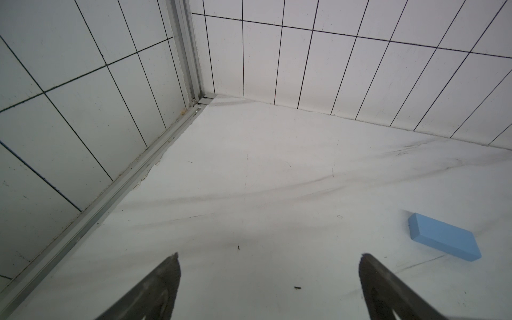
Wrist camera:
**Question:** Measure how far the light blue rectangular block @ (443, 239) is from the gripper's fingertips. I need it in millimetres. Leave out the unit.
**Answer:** 226

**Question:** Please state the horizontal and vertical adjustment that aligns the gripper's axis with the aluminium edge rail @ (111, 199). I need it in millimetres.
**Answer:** left by 220, down by 80

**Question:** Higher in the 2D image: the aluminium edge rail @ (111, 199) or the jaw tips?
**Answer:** the aluminium edge rail @ (111, 199)

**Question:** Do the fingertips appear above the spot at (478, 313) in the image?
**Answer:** yes

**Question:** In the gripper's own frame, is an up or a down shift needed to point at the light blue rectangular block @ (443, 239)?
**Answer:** down

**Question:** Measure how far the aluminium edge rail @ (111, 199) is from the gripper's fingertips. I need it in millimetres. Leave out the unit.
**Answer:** 277

